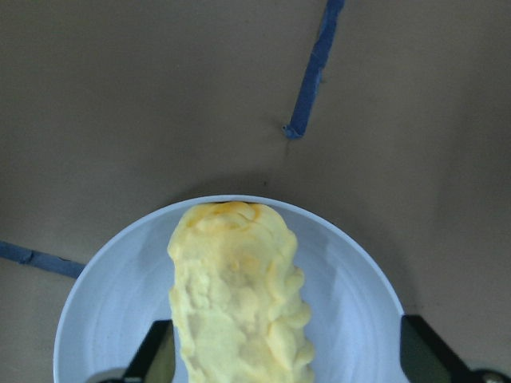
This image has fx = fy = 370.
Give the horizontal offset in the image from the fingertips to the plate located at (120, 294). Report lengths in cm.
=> Left 9.3 cm
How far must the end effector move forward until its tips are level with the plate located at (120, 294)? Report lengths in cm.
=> 5.9 cm
